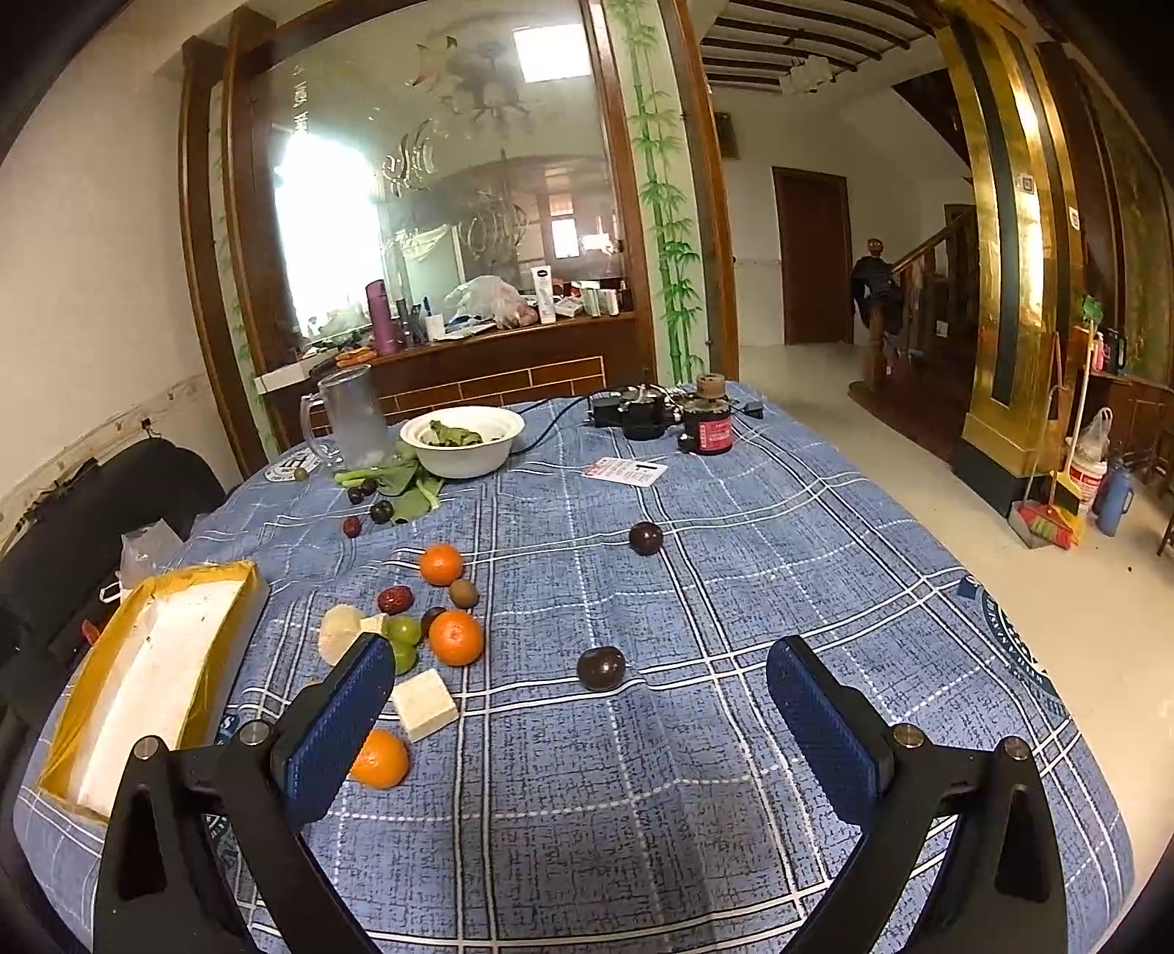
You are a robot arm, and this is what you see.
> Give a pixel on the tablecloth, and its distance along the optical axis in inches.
(734, 734), 8.1 inches
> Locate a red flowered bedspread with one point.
I'd need a view that shows the red flowered bedspread, and this one doesn't.
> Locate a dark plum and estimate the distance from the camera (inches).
(600, 666), 9.6 inches
